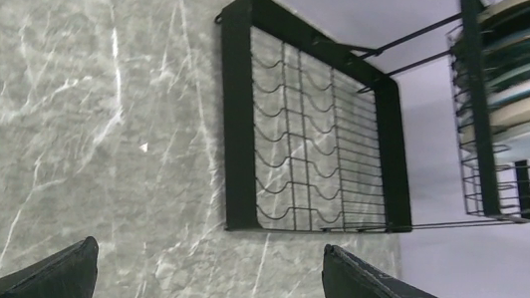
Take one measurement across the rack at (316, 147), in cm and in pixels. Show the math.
Actual span ≈ 29.3 cm
Edge pixels: (224, 116), (486, 102)
Span in pixels = √((486 - 224)² + (116 - 102)²) = 262 px
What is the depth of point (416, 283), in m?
0.796
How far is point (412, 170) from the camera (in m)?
0.825
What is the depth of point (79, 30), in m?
0.381
